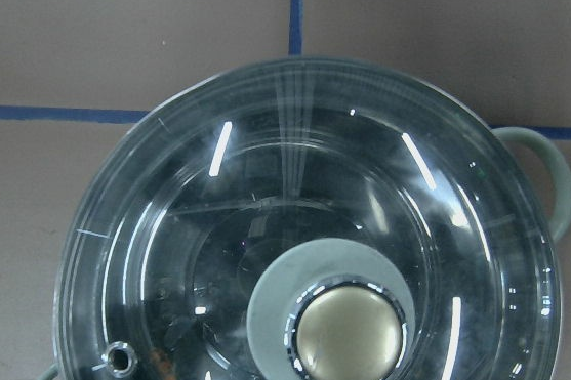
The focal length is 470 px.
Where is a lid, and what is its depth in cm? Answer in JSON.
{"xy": [309, 252], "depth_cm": 17.7}
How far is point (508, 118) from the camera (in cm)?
36.6
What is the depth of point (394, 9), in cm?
35.8
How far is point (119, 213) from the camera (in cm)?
22.9
